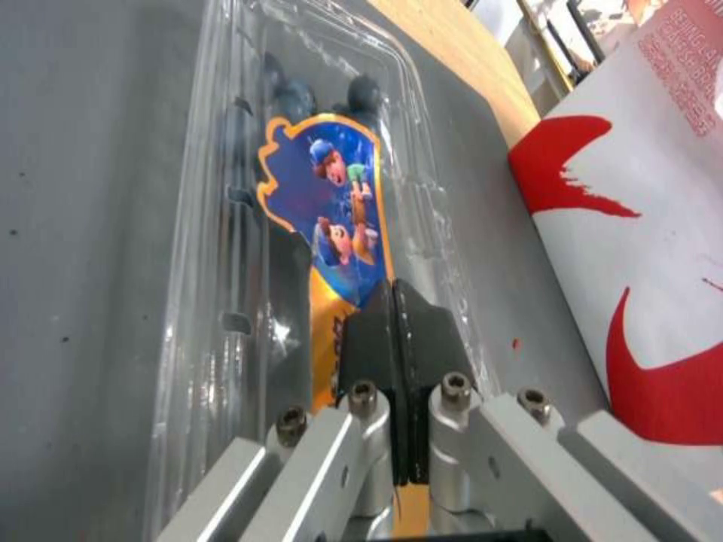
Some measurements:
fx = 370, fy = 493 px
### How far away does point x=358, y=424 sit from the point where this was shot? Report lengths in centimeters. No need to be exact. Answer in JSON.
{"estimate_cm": 9}

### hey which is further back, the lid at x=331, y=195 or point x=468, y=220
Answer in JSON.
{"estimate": "point x=468, y=220"}

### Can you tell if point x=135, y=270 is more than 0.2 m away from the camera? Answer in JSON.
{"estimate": false}

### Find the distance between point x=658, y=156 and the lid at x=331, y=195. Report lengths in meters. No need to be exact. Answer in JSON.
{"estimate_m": 0.31}

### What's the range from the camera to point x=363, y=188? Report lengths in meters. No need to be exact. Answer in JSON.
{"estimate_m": 0.16}

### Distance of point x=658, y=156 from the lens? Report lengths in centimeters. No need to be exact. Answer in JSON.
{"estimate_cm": 30}

